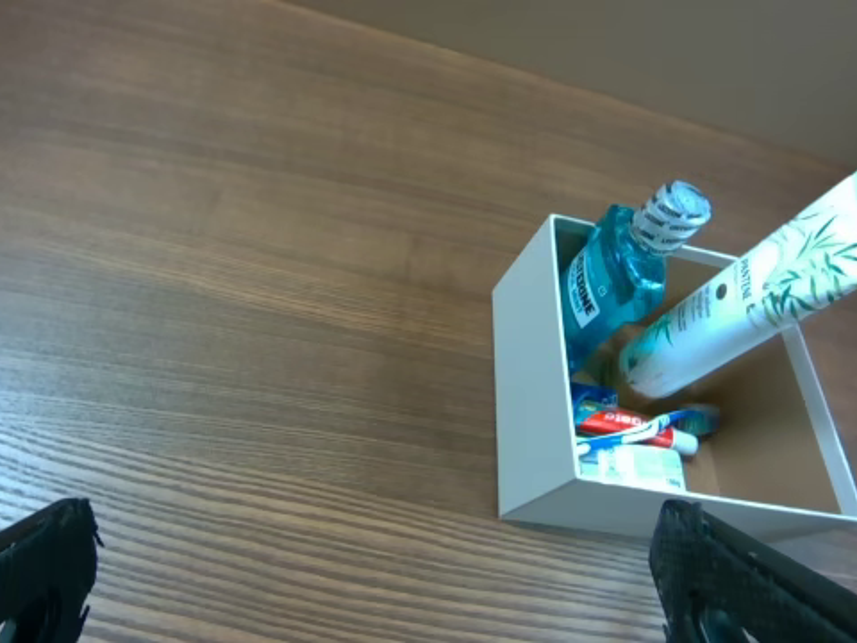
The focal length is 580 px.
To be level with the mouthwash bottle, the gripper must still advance 0.261 m.
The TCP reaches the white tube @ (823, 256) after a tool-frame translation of 0.229 m to the right, 0.026 m down and 0.209 m forward.
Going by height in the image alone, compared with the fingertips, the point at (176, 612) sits lower.
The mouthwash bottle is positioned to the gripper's right.
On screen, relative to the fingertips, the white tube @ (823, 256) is higher.
